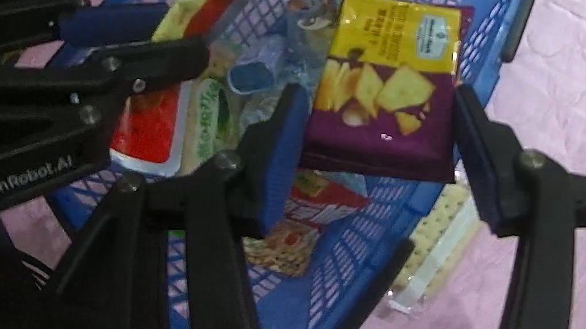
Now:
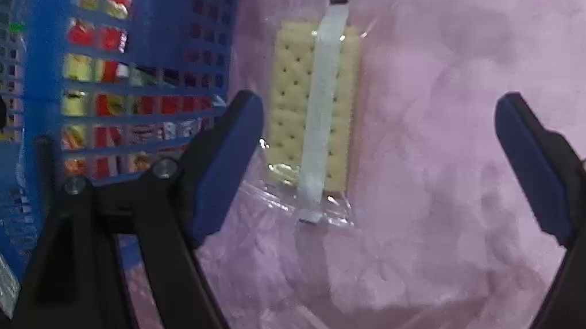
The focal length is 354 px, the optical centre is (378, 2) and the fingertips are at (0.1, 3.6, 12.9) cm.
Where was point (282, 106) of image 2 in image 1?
[420, 232]
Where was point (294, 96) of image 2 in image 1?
[431, 228]
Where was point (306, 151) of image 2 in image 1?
[424, 266]
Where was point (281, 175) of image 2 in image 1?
[400, 280]
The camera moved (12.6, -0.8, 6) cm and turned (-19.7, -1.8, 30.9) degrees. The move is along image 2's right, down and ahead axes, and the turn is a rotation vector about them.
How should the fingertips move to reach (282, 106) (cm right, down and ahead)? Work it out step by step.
Match in image 1: (420, 232)
Lens distortion: too large to triangulate
Depth by eye ≈ 14.7 cm
Right of the camera ≈ -4.3 cm
Down from the camera ≈ 4.6 cm
Offset = (right, down, depth) - fingertips = (-4.3, 4.6, 14.7) - (0.1, 3.6, 12.9) = (-4.4, 1.0, 1.8) cm
Between the fingers? maybe
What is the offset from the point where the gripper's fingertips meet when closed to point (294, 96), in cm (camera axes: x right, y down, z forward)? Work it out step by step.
Match in image 1: (431, 228)
Lens distortion: too large to triangulate
Depth by eye ≈ 14.8 cm
Right of the camera ≈ -3.7 cm
Down from the camera ≈ 4.1 cm
Offset = (right, down, depth) - fingertips = (-3.7, 4.1, 14.8) - (0.1, 3.6, 12.9) = (-3.8, 0.5, 1.9) cm
Between the fingers? no
